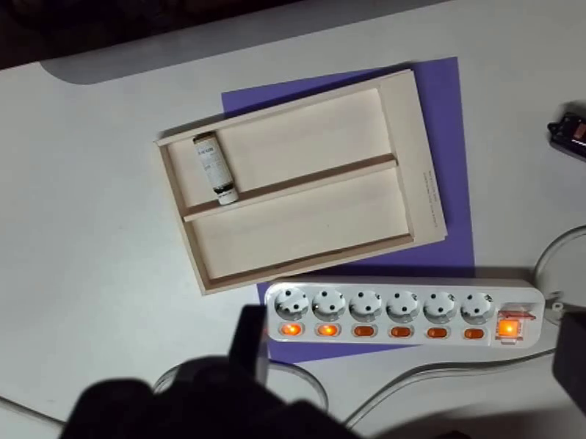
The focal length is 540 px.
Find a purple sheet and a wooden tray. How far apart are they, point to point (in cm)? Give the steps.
Purple sheet: pixel (437, 259), depth ≈ 63.2 cm
Wooden tray: pixel (329, 158), depth ≈ 59.6 cm
Offset in the image plane ≈ 16.9 cm
Depth offset = 63.2 - 59.6 = 3.6 cm
Distance = √(offset in the image plane² + depth offset²) = √(16.9² + 3.6²) = 17.3 cm
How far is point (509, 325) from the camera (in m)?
0.612
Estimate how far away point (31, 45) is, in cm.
124.8
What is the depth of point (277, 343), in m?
0.657
